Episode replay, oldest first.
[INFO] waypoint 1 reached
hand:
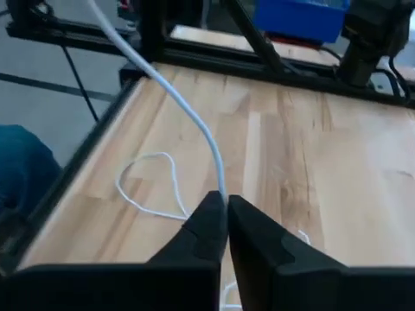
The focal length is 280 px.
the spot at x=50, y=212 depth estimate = 0.271 m
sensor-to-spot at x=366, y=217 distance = 0.314 m
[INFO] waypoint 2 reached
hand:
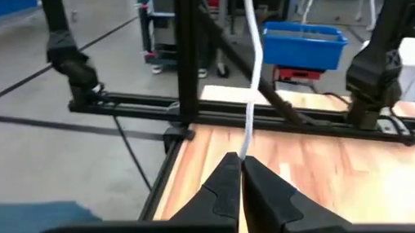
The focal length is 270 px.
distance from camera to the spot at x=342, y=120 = 0.555 m
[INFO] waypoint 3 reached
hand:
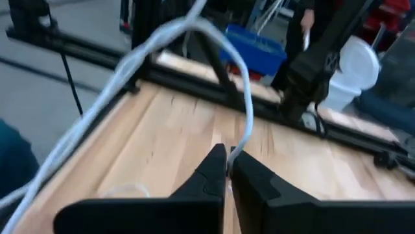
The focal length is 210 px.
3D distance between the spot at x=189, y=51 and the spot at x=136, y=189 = 2.333 m
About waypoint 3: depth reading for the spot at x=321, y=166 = 0.418 m
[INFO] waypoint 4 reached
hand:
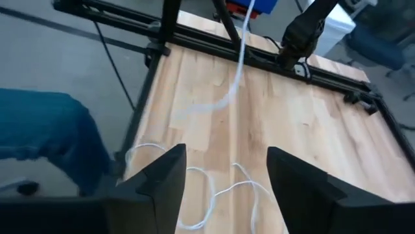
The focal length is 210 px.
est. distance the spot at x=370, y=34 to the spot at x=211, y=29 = 1.914 m
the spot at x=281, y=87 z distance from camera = 0.602 m
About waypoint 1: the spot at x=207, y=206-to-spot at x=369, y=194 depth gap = 0.249 m
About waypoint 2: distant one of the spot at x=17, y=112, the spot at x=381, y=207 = The spot at x=17, y=112
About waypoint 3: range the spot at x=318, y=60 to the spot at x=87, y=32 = 2.377 m
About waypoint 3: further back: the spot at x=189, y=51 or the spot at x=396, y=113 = The spot at x=189, y=51
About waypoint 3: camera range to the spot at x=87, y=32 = 2.126 m
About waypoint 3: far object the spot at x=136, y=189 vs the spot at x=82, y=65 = The spot at x=82, y=65
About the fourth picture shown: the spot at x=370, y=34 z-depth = 1.849 m
